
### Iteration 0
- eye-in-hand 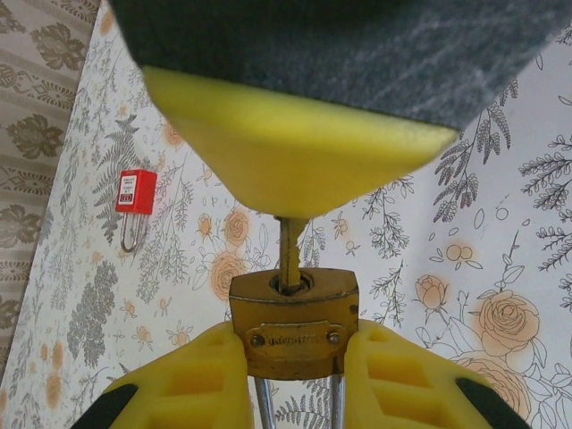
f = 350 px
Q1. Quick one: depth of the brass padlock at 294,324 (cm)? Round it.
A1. 8

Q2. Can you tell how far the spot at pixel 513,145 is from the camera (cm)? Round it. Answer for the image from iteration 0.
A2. 19


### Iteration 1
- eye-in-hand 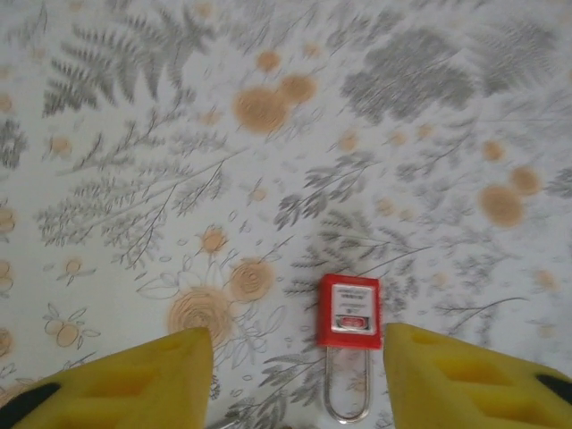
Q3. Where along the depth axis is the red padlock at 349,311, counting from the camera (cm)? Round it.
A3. 22


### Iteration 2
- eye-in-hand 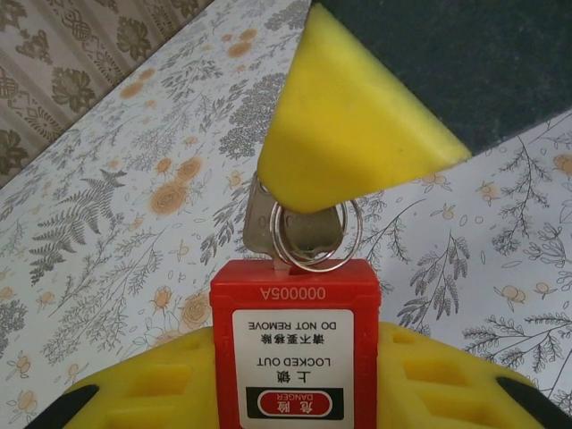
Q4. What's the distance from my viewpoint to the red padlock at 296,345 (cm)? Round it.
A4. 8

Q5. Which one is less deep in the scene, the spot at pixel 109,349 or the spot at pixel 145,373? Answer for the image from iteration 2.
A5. spot at pixel 145,373

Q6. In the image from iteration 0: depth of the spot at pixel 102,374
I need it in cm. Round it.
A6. 38

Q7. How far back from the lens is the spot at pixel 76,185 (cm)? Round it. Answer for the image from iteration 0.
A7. 48

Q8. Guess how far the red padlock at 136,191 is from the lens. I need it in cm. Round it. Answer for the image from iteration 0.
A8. 35

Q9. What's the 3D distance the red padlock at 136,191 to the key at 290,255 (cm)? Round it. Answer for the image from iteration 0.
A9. 32

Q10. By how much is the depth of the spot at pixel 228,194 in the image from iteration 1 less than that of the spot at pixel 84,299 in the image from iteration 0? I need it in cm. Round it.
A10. 16

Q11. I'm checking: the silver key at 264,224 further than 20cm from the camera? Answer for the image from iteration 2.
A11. No

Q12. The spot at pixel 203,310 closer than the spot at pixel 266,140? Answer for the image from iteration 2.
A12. No

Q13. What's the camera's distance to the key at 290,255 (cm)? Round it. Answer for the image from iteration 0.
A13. 8

